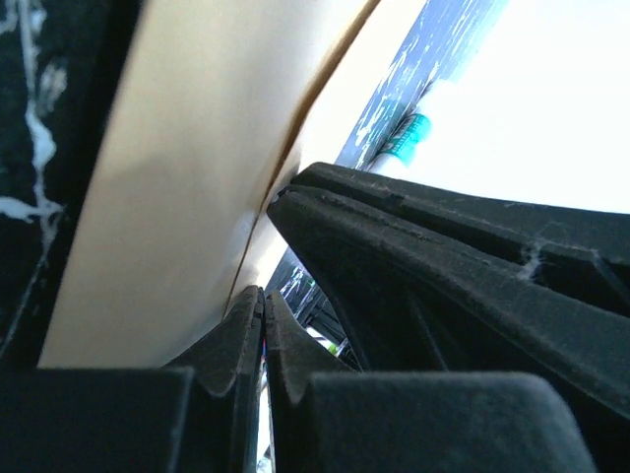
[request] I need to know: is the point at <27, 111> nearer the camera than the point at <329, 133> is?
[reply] Yes.
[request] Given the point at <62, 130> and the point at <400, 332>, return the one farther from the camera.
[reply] The point at <400, 332>, by depth.
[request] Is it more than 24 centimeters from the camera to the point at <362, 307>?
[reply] No.
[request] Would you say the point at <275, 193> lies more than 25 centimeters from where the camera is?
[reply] No.
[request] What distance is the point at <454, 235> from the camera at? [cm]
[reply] Depth: 9.4 centimeters.
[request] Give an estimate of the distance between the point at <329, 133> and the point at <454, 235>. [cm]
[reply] About 4.6 centimeters apart.
